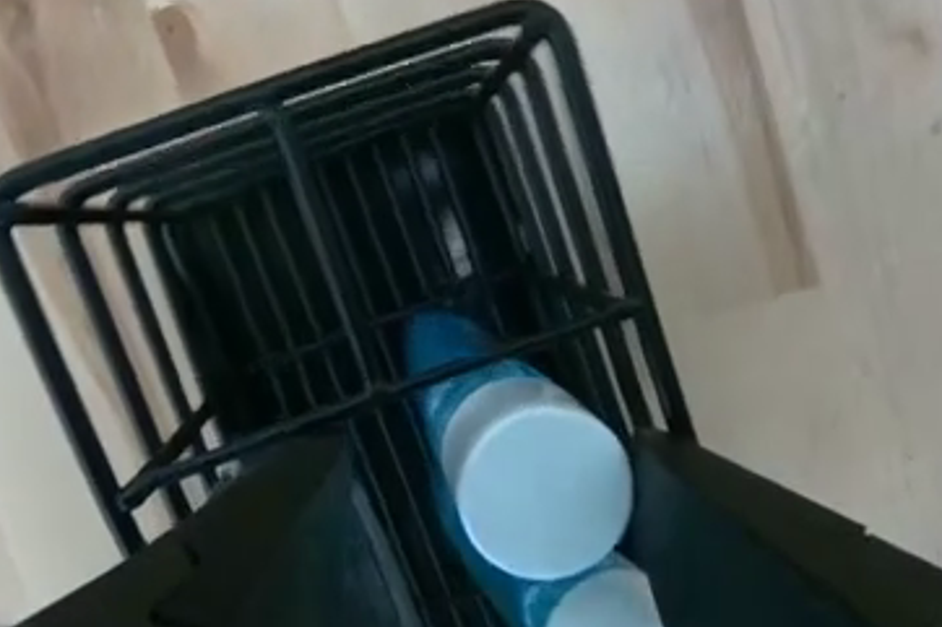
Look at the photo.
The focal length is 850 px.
The straight-line distance between the gripper tips and the white cap at pixel x=532, y=477 is 0.7 cm.
